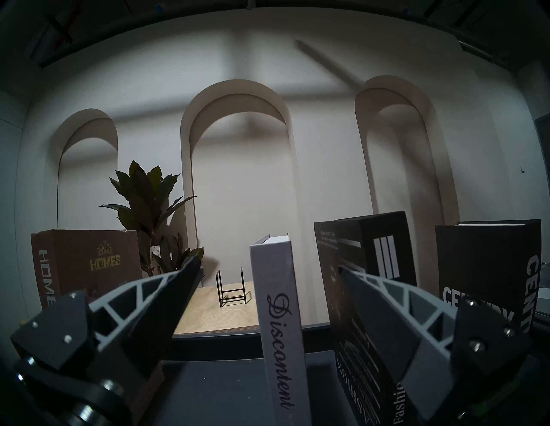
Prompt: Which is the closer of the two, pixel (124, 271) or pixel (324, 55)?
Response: pixel (124, 271)

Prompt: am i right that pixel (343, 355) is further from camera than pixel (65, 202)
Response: no

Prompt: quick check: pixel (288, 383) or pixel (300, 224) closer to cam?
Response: pixel (288, 383)

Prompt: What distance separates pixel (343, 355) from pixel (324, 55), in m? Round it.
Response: about 2.0 m

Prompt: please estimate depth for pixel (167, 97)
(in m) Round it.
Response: about 1.4 m

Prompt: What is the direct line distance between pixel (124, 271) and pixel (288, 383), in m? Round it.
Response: about 0.3 m

